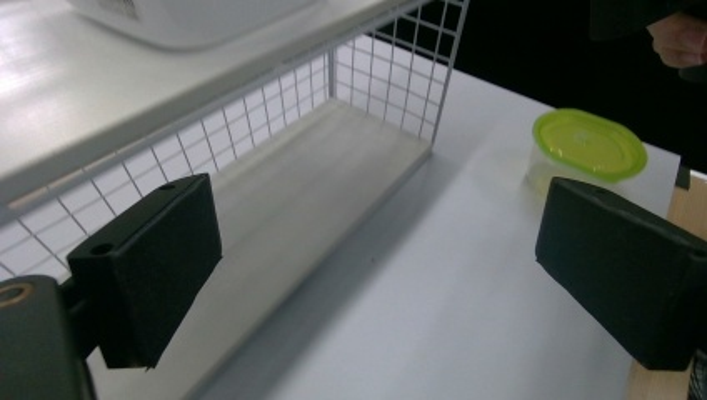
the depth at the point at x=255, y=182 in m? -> The camera sees the point at x=255, y=182 at a depth of 0.37 m.
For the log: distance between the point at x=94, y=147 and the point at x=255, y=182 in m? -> Straight-line distance, the point at x=94, y=147 to the point at x=255, y=182: 0.25 m.
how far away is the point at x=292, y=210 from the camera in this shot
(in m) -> The distance from the camera to the point at x=292, y=210 comes out to 0.34 m.
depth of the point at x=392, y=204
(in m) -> The estimated depth of the point at x=392, y=204 from the camera is 0.37 m.
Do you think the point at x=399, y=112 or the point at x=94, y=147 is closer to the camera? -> Checking the point at x=399, y=112 against the point at x=94, y=147, the one with less depth is the point at x=94, y=147.
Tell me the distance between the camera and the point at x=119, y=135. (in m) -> Seen from the camera, the point at x=119, y=135 lies at a depth of 0.13 m.
